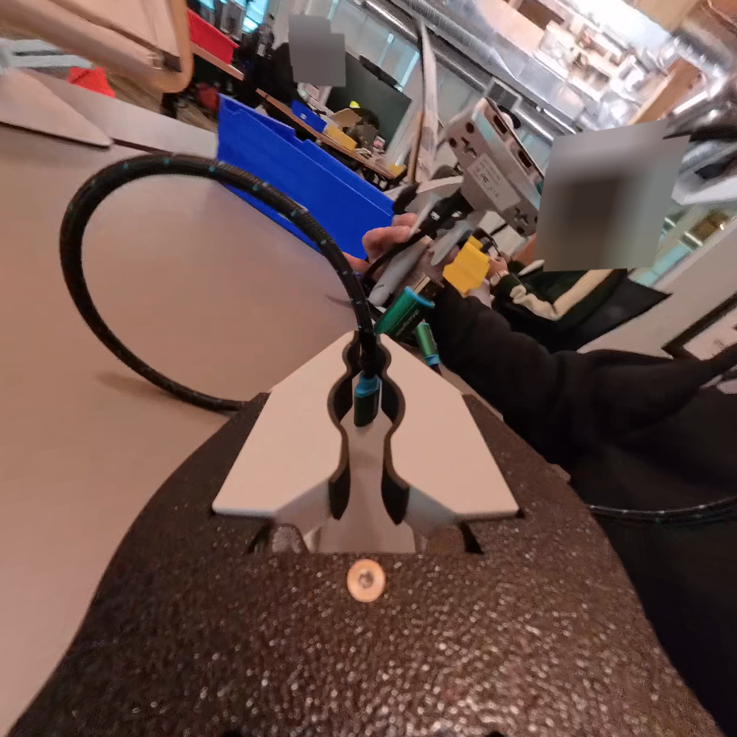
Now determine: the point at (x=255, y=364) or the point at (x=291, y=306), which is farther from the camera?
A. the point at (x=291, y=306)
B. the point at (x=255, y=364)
A
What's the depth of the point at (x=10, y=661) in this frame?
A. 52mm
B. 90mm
B
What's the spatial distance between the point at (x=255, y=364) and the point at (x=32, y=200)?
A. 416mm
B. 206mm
B
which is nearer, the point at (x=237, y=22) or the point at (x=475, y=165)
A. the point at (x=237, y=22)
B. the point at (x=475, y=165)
B
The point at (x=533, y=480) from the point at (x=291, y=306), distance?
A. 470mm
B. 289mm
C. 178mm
B
